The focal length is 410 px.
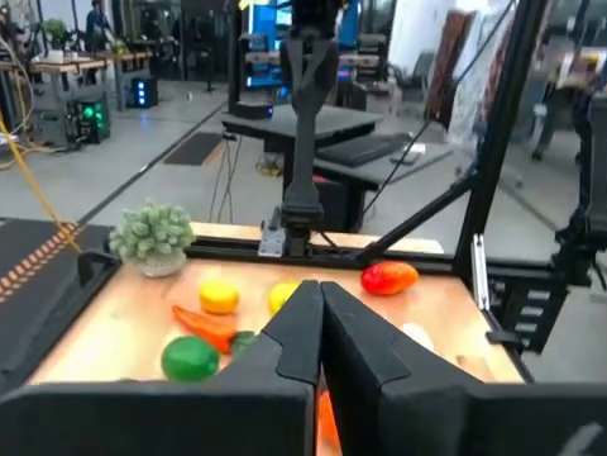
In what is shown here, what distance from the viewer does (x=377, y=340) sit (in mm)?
72

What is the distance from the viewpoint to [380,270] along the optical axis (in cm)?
81.0

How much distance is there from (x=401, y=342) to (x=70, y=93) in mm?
5566

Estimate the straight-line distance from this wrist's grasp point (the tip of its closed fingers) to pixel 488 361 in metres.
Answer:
0.66

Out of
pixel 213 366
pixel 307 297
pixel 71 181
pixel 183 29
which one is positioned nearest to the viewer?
pixel 307 297

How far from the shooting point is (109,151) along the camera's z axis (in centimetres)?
439.0

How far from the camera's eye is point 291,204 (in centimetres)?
84.8

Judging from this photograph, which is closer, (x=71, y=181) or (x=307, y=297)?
(x=307, y=297)

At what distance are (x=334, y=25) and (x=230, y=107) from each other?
1.15 metres

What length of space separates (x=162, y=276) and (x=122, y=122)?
5.34 meters

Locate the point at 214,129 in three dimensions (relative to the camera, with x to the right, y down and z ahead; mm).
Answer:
(-1192, -1303, 5419)

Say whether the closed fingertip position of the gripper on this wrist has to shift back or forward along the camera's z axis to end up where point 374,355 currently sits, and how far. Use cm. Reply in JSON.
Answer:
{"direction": "back", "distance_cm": 4.2}

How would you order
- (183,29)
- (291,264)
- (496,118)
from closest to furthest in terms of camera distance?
(496,118)
(291,264)
(183,29)

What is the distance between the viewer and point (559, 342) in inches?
80.68

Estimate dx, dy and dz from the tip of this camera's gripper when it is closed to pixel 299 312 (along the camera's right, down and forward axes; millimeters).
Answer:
(-6, -3, -25)

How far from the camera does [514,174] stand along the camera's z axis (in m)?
4.62

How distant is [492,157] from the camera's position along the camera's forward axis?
0.79 metres

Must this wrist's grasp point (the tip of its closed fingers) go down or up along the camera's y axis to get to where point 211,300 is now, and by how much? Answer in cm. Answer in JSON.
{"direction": "down", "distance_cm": 10.5}

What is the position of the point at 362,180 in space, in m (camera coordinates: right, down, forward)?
(0.183, -0.149, 1.299)

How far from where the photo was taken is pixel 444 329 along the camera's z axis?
2.412 ft

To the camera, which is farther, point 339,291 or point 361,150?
point 361,150

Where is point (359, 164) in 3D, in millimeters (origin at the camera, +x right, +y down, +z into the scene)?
(186, -214, 1386)

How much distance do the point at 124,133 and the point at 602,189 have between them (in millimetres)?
5223

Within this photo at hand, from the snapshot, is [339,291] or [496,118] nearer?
[339,291]

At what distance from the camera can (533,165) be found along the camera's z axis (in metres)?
4.98

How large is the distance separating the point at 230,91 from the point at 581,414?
62.91 inches

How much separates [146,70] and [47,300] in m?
4.82
